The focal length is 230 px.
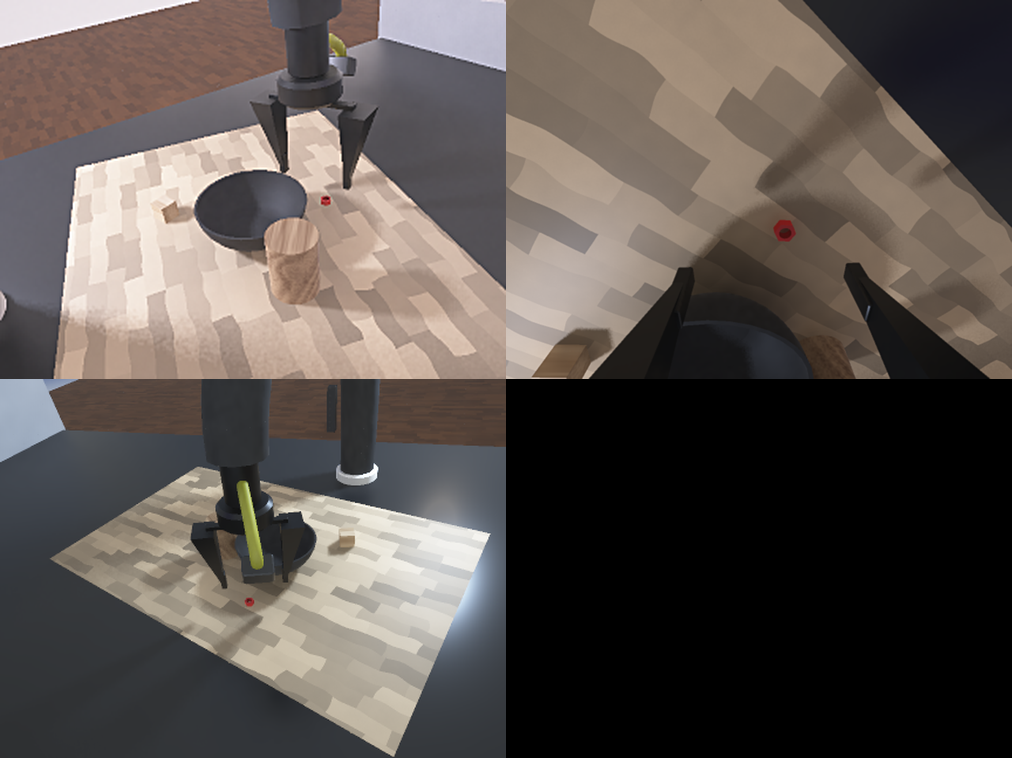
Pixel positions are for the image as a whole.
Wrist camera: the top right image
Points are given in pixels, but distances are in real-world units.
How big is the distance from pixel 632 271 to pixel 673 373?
9.8 cm

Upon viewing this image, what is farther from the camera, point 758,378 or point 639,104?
point 758,378

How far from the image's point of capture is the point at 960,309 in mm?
207

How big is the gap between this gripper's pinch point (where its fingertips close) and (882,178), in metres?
0.093

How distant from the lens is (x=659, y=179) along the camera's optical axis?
0.467ft

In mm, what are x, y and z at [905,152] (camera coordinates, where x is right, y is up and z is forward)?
(90, 23, 144)

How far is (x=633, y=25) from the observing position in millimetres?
110

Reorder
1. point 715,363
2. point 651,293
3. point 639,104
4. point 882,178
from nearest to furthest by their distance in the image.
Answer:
point 639,104
point 882,178
point 651,293
point 715,363

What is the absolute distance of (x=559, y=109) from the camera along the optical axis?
0.123 meters

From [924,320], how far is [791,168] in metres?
0.197

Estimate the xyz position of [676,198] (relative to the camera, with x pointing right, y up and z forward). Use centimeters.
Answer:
(-5.2, -0.6, 14.8)

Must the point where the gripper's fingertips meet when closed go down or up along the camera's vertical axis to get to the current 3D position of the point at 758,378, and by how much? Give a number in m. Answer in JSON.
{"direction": "down", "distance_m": 0.113}

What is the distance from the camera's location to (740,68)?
4.75 inches

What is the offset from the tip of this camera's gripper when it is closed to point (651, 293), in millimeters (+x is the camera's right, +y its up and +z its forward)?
(-89, -35, 51)

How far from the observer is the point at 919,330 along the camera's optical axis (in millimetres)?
88

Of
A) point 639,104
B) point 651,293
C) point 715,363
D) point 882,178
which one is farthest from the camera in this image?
point 715,363

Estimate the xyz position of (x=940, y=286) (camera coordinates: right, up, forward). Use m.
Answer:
(0.151, -0.081, 0.194)

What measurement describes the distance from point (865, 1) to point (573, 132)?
0.165 metres

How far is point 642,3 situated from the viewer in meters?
0.107

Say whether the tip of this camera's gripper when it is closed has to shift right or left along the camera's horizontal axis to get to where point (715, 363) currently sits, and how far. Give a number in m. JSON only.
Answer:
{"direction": "left", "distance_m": 0.045}

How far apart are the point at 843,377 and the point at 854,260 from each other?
0.093 metres

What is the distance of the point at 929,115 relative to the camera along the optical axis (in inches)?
5.35

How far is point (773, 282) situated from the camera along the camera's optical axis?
0.182 m

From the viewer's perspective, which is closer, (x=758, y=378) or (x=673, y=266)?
(x=673, y=266)

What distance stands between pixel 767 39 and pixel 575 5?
0.088 meters

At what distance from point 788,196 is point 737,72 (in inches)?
3.11

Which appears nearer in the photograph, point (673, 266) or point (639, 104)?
point (639, 104)
